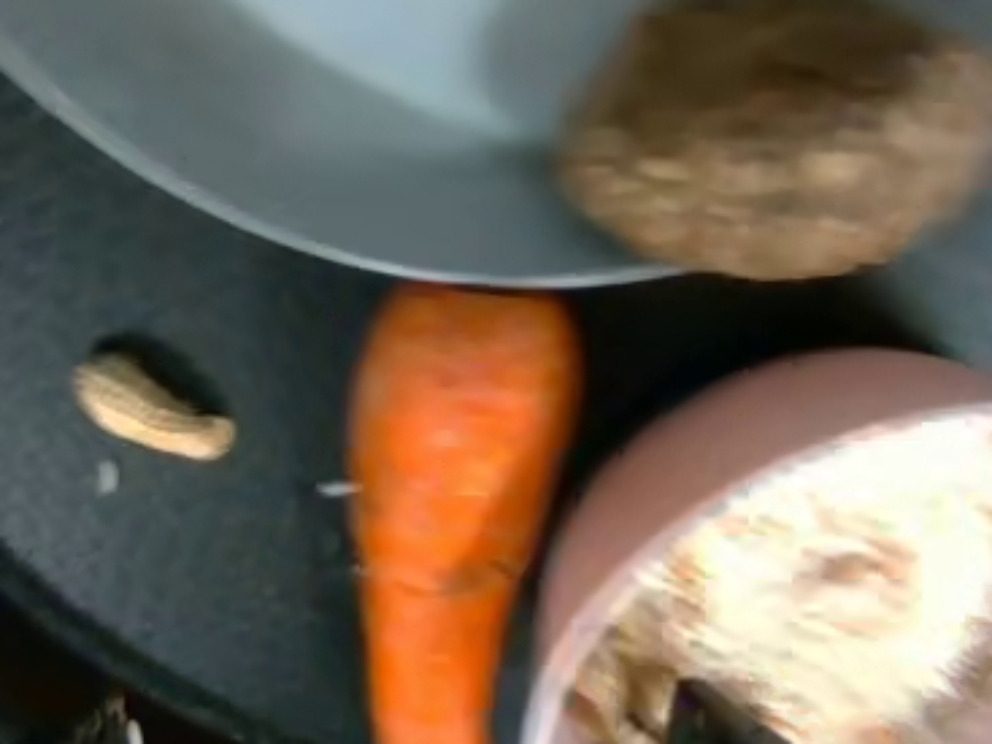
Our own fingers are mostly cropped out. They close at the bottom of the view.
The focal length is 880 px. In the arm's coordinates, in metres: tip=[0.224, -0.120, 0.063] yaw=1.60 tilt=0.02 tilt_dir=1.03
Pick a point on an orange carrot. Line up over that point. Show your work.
Orange carrot: pixel (444, 569)
Spot straight below the gripper: (395, 501)
Gap right in the image ~ 0.008 m
Gap up in the image ~ -0.013 m
Image right, in the arm's axes = (cos(yaw), sin(yaw)) = (cos(1.60), sin(1.60)) = (-0.029, 1.000)
Image up, in the arm's axes = (-sin(yaw), cos(yaw)) = (-1.000, -0.029)
Move = gap right * image right + gap up * image up = 0.008 * (-0.029, 1.000) + (-0.013) * (-1.000, -0.029) = (0.013, 0.008) m
New position = tip + move = (0.224, -0.120) + (0.013, 0.008) = (0.237, -0.112) m
Distance to move = sqrt(0.013**2 + 0.008**2) = 0.015 m
Lined up before the move (within 0.02 m)? 0.015 < 0.02, so yes
